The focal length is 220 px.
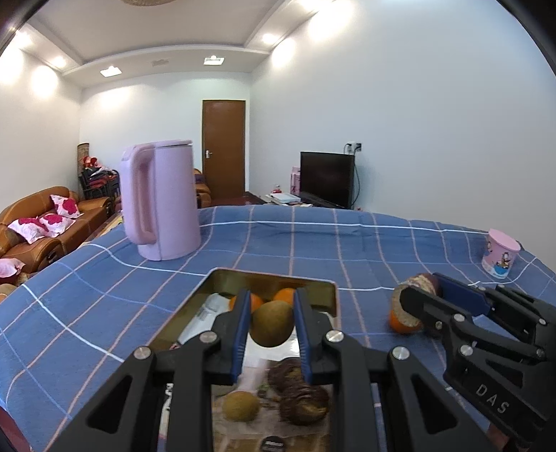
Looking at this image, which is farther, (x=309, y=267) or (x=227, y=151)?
(x=227, y=151)

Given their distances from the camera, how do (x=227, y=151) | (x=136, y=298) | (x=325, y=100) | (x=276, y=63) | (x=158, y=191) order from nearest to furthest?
(x=136, y=298) < (x=158, y=191) < (x=325, y=100) < (x=276, y=63) < (x=227, y=151)

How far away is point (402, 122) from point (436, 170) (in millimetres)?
408

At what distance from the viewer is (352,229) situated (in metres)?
0.427

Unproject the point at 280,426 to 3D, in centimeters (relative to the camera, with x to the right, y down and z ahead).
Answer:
(0.3, 14.7, 11.2)

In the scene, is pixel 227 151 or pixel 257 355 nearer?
pixel 257 355

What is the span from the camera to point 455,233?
400 mm

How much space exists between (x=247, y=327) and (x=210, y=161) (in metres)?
4.327

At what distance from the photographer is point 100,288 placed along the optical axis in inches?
9.57

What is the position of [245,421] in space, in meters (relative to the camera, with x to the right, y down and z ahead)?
(-0.023, 0.146, 0.114)

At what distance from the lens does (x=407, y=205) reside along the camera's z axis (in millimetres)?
1276

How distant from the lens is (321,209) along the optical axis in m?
0.468

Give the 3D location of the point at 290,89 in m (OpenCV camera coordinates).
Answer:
(0.175, -1.776, 2.456)

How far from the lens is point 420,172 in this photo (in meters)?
1.148

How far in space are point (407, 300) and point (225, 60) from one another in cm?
437.5

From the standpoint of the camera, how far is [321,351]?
70 mm

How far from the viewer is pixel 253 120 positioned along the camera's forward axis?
3.865 metres

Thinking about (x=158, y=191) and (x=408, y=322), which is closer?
(x=408, y=322)

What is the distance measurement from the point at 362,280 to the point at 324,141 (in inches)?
78.38

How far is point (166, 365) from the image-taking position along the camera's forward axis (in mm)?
60

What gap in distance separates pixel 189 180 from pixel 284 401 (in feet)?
1.198

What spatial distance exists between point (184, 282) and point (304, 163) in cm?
200.7

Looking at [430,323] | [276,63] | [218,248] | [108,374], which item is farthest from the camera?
[276,63]
